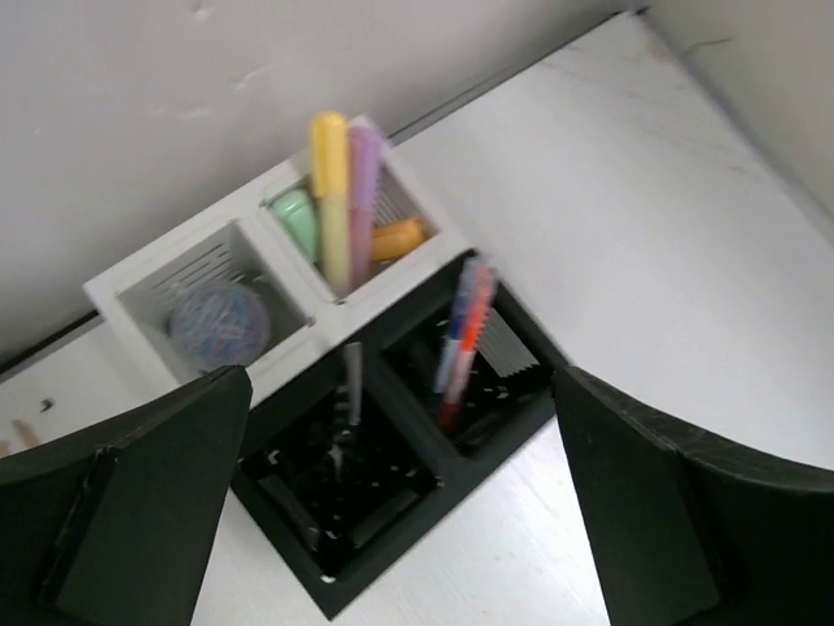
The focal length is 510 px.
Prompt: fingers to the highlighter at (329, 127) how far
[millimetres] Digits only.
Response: 172

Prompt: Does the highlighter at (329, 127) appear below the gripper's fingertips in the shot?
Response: no

